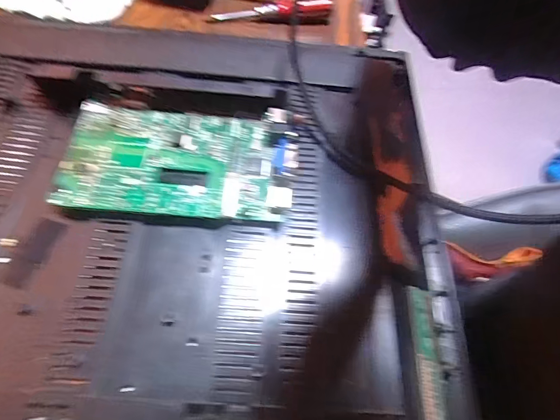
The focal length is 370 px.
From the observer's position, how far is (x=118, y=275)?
21.5 centimetres

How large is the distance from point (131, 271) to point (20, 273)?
0.208 feet

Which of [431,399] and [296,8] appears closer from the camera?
[431,399]

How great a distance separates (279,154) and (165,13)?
10.13 inches

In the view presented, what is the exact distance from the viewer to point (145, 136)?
25.8cm

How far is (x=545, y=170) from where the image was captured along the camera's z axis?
1.15m

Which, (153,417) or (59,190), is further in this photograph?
(59,190)

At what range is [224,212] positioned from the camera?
0.23 m

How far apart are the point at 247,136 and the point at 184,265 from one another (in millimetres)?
102

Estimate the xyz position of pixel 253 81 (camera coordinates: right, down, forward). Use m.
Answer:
(-0.021, -0.104, 0.300)

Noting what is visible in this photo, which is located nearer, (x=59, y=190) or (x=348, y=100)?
(x=59, y=190)

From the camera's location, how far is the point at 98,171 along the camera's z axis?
0.24 m

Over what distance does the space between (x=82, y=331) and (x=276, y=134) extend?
0.545 feet

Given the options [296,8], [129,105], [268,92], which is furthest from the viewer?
[296,8]

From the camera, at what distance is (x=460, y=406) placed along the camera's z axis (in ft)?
0.73

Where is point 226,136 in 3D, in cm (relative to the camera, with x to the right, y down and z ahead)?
(-3.9, -5.3, 26.4)

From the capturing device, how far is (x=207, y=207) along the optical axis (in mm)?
234

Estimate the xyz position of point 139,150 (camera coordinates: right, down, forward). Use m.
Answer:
(-0.096, -0.040, 0.252)

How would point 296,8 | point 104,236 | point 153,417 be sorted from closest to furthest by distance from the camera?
point 153,417 < point 104,236 < point 296,8

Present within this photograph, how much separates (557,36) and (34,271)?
0.32m

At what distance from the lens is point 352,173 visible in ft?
0.86

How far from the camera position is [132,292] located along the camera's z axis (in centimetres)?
21.1

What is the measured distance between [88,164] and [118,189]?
2.9 centimetres
